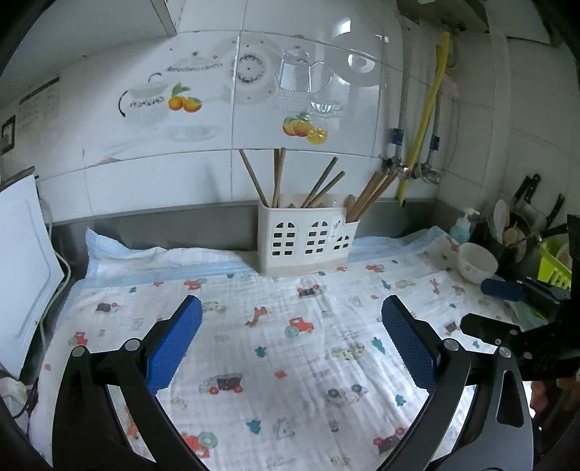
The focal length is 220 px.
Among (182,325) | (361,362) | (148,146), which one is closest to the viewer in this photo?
(182,325)

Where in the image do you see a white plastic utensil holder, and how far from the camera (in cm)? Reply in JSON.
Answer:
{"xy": [307, 240], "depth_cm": 39.8}

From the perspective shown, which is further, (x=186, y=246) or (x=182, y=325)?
(x=186, y=246)

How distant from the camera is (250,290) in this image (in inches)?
14.95

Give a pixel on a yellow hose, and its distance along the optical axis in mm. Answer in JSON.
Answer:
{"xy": [424, 127], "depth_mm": 446}

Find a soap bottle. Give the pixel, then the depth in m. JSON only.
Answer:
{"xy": [462, 228], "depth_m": 0.496}

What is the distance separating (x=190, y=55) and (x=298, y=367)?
0.535 meters

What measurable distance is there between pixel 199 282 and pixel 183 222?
0.414 ft

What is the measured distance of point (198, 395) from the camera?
0.197 metres

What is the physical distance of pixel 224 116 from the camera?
359 mm

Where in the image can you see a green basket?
(555, 261)

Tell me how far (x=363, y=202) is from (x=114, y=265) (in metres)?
0.501

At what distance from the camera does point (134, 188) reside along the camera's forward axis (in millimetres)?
357

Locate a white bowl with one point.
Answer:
(477,263)

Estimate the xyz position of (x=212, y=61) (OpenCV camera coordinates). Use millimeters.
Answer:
(-145, -315, 297)

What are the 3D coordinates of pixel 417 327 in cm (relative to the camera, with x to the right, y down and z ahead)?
(5.2, 3.9, 7.6)

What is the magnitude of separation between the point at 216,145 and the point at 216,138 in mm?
13

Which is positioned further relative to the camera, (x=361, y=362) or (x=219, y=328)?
(x=219, y=328)

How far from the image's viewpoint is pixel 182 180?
0.388 m

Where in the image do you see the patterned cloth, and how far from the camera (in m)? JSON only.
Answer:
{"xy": [276, 348], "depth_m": 0.278}

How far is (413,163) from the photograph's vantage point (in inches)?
20.45

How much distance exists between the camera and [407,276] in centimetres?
44.3

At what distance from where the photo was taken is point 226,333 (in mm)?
289
